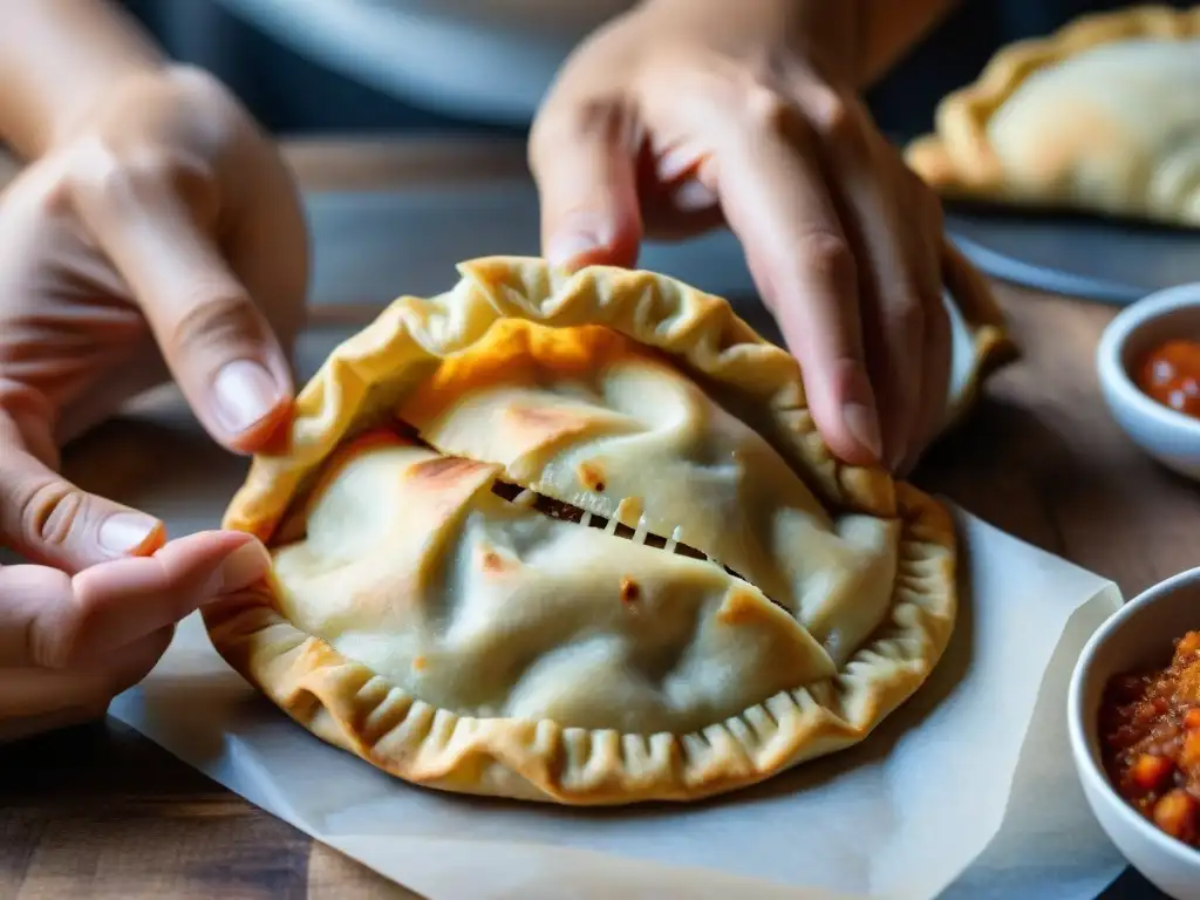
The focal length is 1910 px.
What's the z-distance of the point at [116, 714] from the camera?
~422 mm

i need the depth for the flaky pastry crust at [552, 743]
~390 mm

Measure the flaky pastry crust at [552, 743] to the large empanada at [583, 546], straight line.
~45 mm

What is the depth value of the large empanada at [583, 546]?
~411 mm

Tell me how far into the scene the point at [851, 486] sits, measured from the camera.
~445 mm

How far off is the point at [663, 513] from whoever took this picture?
~415 mm

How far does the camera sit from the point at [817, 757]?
~404 mm

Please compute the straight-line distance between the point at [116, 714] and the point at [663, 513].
~129 mm

